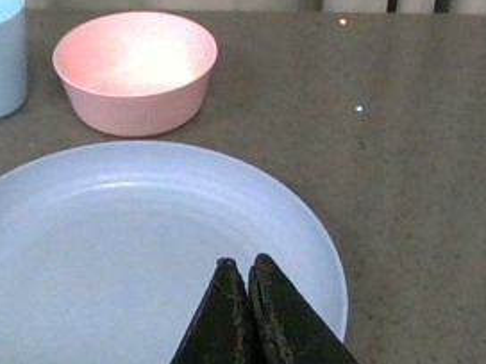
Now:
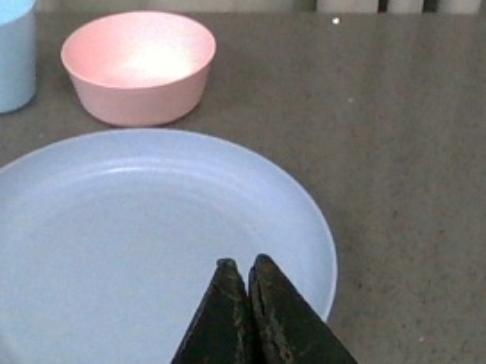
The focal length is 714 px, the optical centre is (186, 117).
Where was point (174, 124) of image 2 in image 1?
[172, 134]
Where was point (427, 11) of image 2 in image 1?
[439, 12]
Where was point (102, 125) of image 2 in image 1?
[96, 135]
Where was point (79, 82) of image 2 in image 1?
[71, 89]
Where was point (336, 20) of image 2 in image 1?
[343, 21]
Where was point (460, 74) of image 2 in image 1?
[473, 80]
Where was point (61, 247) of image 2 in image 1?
[50, 271]
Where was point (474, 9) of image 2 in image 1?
out of view
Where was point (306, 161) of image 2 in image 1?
[312, 176]
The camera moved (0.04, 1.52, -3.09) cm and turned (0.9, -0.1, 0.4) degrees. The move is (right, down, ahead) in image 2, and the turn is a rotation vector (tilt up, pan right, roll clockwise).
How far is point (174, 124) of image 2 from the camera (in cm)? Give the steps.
Match in image 1: (172, 134)
Lens distortion: small
Corrected for the turn = (172, 134) rotated by (-0.9, 0.1, -0.4) degrees = (173, 145)
Shift in y = 145 - 124 = 21 px
Pixels from centre = 145 - 117 = 28 px
Depth = (focal length · move down - pixels from centre · move ahead) / shift = (714 · 1.52 - 28 · (-3.09)) / 21 = (1085.28 - (-86.52)) / 21 = 1171.8 / 21 = 55.8 cm
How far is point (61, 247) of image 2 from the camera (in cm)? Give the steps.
Match in image 1: (50, 271)
Lens distortion: small
Corrected for the turn = (50, 271) rotated by (-0.9, 0.1, -0.4) degrees = (52, 284)
Shift in y = 284 - 247 = 37 px
Pixels from centre = 284 - 117 = 167 px
Depth = (focal length · move down - pixels from centre · move ahead) / shift = (714 · 1.52 - 167 · (-3.09)) / 37 = (1085.28 - (-516.03)) / 37 = 1601.31 / 37 = 43.3 cm
